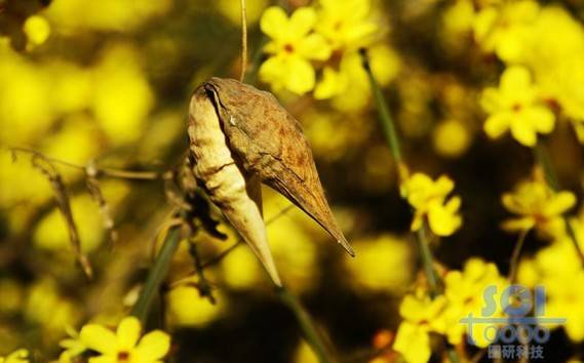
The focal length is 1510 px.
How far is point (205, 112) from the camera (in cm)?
41.7
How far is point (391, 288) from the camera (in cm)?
65.1
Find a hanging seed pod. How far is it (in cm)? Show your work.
Location: (252, 158)
Endpoints: (205, 82), (351, 254)
Size in the image = √((351 - 205)² + (254 - 82)²) = 226 px
Real size ≈ 6.3 cm
Depth = focal length × real size / size in the image = 1510 × 6.3 / 226 = 42.1 cm
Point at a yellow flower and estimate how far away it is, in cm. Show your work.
Location: (292, 49)
Endpoints: (293, 13), (294, 92)
Size in the image = √((294 - 293)² + (92 - 13)²) = 79 px
Real size ≈ 2.5 cm
Depth = focal length × real size / size in the image = 1510 × 2.5 / 79 = 47.8 cm
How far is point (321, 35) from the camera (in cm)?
48.8
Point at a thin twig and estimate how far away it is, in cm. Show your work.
Location: (99, 170)
Endpoints: (10, 150), (162, 176)
Size in the image = √((162 - 10)² + (176 - 150)²) = 154 px
Real size ≈ 4.9 cm
Depth = focal length × real size / size in the image = 1510 × 4.9 / 154 = 48.0 cm
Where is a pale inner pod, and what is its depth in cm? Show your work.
Location: (228, 179)
Endpoints: (191, 99), (277, 284)
Size in the image = √((277 - 191)² + (284 - 99)²) = 204 px
Real size ≈ 5.7 cm
Depth = focal length × real size / size in the image = 1510 × 5.7 / 204 = 42.2 cm
